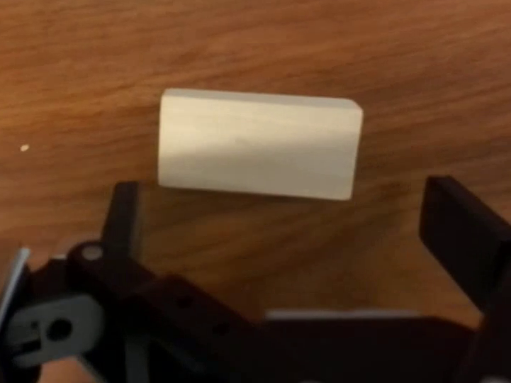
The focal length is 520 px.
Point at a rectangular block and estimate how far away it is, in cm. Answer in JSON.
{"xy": [266, 144], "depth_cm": 15.8}
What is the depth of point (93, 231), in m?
0.183
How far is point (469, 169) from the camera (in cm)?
16.7
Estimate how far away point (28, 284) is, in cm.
10.9
